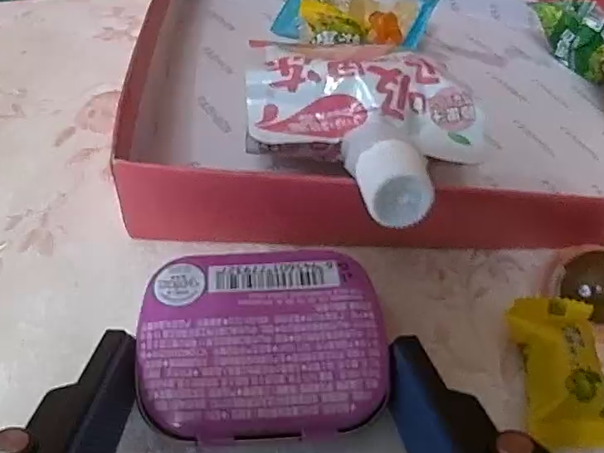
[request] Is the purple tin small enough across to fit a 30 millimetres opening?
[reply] No.
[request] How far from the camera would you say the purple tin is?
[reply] Around 110 millimetres.
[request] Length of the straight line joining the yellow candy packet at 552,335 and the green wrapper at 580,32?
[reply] Around 182 millimetres.
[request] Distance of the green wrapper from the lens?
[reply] Around 212 millimetres.
